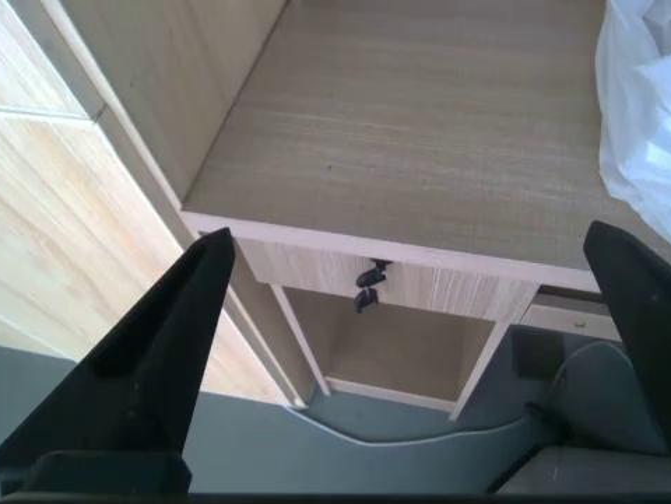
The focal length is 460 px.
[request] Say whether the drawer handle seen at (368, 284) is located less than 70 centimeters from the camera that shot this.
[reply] Yep
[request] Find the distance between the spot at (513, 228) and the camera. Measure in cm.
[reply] 33.1 centimeters
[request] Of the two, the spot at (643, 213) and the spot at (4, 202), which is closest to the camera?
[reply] The spot at (643, 213)
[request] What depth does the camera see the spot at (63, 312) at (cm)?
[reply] 63.2 centimeters
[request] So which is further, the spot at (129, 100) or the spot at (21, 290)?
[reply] The spot at (21, 290)
